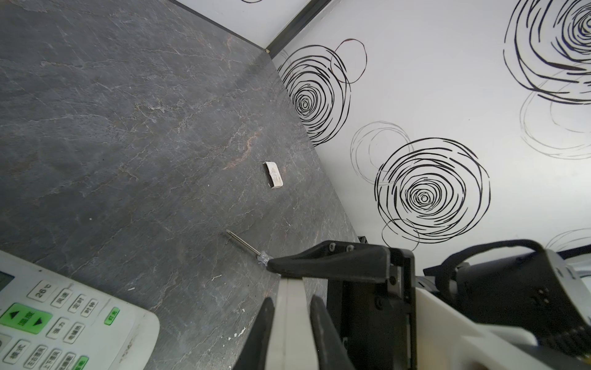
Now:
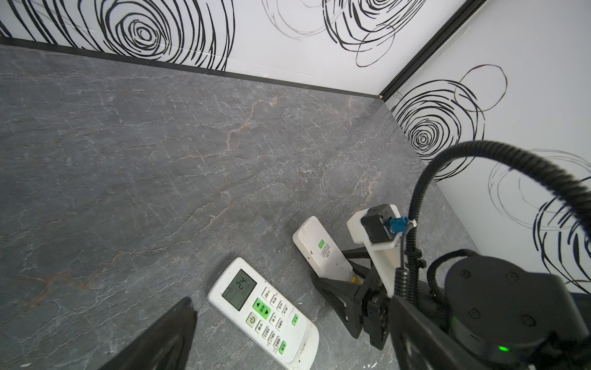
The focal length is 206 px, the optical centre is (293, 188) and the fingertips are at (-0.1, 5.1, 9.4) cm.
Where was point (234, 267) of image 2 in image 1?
out of view
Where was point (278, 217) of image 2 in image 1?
[90, 167]
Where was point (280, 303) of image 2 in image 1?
[79, 299]
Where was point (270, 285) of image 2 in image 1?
[56, 276]
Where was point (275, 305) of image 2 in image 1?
[63, 305]
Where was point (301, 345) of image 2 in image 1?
[122, 349]
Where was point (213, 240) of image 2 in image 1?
out of view
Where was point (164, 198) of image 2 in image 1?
out of view
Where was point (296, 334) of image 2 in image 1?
[113, 336]
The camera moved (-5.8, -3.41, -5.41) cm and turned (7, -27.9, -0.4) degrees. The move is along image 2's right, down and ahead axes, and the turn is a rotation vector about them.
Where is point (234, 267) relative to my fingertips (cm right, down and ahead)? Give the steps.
In image 1: out of view, so can't triangulate
Depth by eye ≈ 25.3 cm
Right of the camera ≈ -7.2 cm
Down from the camera ≈ 9.0 cm
Offset = (right, down, depth) − fingertips = (-7.2, 9.0, 25.3) − (-0.1, 5.1, 9.4) = (-7.1, 3.9, 15.9) cm
Would closing now pinch that exact spot? no
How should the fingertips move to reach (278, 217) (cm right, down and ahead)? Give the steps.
In image 1: (90, 167)
Lens distortion: small
Corrected for the turn = (90, 167) rotated by (-7, 27.9, 0.4) degrees = (232, 194)
Shift in x = 232 − 278 = -46 px
Pixels from centre = 232 − 293 = -61 px
Depth = (focal length × move right − pixels from centre × move ahead) / shift = (206 × (-5.8) − (-61) × (-5.41)) / (-46) = (-1194.8 − 330.01) / (-46) = -1524.81 / (-46) = 33.1 cm
Right of the camera ≈ -2.4 cm
Down from the camera ≈ 4.3 cm
Offset = (right, down, depth) − fingertips = (-2.4, 4.3, 33.1) − (-0.1, 5.1, 9.4) = (-2.3, -0.8, 23.7) cm
Would closing now pinch that exact spot? no
